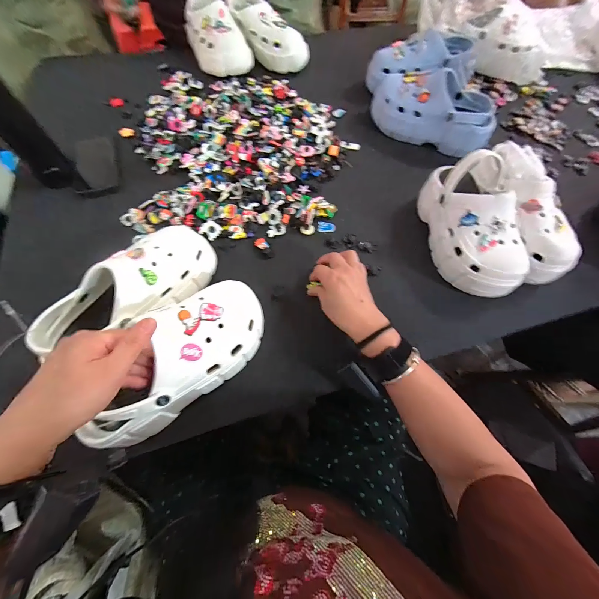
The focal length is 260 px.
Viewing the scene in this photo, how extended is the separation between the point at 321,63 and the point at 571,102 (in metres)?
0.66

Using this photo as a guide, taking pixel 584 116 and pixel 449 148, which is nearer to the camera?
pixel 449 148

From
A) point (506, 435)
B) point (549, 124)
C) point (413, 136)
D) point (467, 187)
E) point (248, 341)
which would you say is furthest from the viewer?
point (506, 435)

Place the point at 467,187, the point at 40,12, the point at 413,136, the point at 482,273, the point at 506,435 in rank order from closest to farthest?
the point at 482,273, the point at 467,187, the point at 413,136, the point at 506,435, the point at 40,12

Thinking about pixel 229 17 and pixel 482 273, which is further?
pixel 229 17

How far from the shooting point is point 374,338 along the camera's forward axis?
1.118 feet

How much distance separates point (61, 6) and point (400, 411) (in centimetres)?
235.9

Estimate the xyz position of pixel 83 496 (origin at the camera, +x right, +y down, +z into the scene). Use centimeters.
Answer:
(-15.6, 14.2, 19.0)

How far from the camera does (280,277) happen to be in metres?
0.49

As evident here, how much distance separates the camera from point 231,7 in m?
0.67

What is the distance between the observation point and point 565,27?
0.82 metres

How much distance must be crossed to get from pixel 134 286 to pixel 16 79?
0.95m

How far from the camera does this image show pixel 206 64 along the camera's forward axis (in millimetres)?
650

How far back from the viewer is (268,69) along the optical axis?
701 mm

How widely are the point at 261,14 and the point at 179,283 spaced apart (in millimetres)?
744

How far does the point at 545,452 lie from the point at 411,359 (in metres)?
0.70

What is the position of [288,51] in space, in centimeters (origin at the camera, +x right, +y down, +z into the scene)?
(-2.7, -62.2, 66.3)

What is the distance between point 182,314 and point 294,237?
0.26 meters

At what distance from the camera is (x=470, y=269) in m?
0.41

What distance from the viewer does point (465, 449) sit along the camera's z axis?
0.31 meters

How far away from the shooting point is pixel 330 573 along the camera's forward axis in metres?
0.22

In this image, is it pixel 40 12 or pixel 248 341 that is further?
pixel 40 12

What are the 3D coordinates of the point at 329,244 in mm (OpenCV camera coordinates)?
(55, -100, 485)
